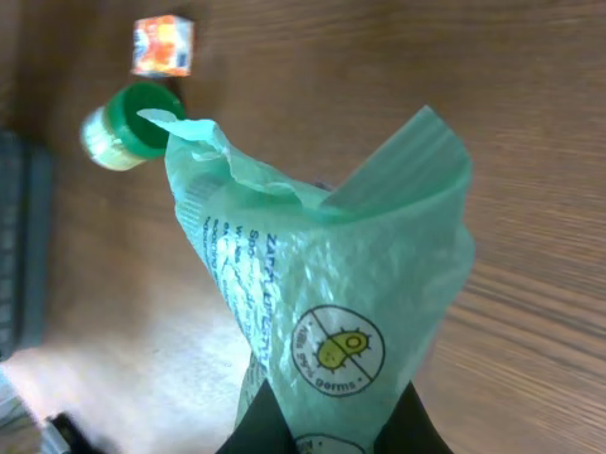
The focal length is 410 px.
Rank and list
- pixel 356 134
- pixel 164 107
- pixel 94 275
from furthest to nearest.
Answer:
pixel 94 275, pixel 164 107, pixel 356 134

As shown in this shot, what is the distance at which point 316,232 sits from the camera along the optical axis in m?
0.070

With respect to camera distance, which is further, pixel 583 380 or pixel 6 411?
pixel 6 411

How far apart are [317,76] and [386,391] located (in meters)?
0.278

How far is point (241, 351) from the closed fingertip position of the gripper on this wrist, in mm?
276

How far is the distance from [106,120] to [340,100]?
0.733 feet

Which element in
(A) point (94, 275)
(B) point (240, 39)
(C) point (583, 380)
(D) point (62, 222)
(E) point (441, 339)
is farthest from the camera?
(D) point (62, 222)

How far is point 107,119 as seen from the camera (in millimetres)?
380

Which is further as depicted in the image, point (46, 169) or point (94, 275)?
point (46, 169)

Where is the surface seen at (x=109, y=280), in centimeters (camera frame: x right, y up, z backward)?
(-23.8, -6.6, -52.1)

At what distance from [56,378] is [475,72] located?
2.252ft

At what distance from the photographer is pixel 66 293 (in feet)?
1.986

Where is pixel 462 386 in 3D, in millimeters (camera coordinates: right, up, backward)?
(91, -91, -227)

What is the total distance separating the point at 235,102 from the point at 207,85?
0.048 meters

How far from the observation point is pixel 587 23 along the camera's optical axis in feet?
0.625

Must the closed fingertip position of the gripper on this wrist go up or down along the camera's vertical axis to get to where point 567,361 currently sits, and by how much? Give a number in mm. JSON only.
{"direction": "down", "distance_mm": 32}

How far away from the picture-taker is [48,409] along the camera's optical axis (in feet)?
2.108

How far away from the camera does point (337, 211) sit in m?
0.074

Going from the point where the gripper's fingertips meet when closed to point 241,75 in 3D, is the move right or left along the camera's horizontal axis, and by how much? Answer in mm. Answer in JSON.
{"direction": "left", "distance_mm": 59}

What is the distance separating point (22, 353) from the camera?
0.723 meters

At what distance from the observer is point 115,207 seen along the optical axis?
0.512 metres

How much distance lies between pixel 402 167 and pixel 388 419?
0.043 m

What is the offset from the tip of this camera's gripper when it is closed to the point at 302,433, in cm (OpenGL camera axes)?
(-0.6, 0.4, 3.5)

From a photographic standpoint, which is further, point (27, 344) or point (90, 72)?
point (27, 344)

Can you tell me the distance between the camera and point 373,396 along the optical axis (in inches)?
2.48

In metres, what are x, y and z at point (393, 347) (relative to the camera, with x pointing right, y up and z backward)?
(0.014, -0.019, -0.064)

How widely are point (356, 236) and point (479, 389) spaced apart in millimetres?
199
